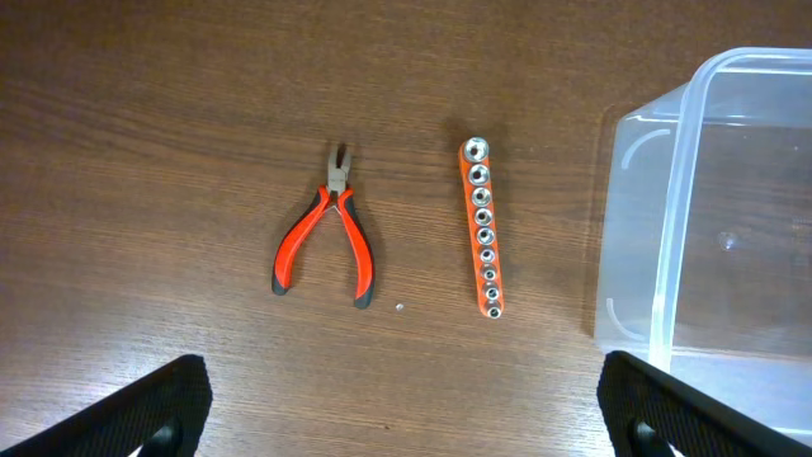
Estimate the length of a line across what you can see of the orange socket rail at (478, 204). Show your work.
True size ~ 12.0 cm
Edges: (472, 139), (490, 318)
Apparent size = sqrt((490 - 472)**2 + (318 - 139)**2) = 180 px
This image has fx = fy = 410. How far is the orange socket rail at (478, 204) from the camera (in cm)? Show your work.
Distance from the camera = focal length * true size / apparent size = 410 * 12.0 / 180 = 27.3 cm
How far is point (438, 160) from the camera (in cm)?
28.5
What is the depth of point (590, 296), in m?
0.29
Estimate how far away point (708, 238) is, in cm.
28.4
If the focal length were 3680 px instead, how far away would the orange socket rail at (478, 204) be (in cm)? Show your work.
Distance from the camera = focal length * true size / apparent size = 3680 * 12.0 / 180 = 245.3 cm
